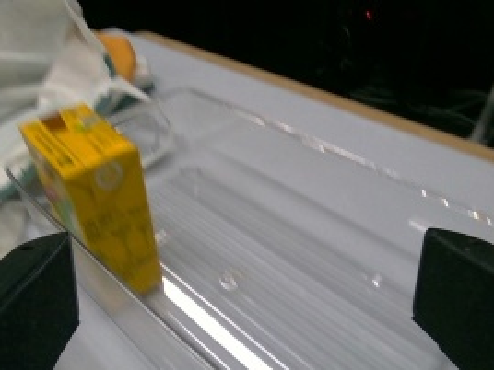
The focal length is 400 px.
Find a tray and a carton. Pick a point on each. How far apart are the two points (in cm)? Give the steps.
Tray: pixel (301, 277), depth ≈ 28.5 cm
Carton: pixel (93, 207), depth ≈ 20.1 cm
Gap across the image ≈ 13.2 cm
Depth gap = 28.5 - 20.1 = 8.4 cm
Distance = sqrt(gap across the image^2 + depth gap^2) = sqrt(13.2^2 + 8.4^2) = 15.6 cm
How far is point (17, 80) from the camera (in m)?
0.446
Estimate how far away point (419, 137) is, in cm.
41.5
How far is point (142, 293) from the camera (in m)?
0.275
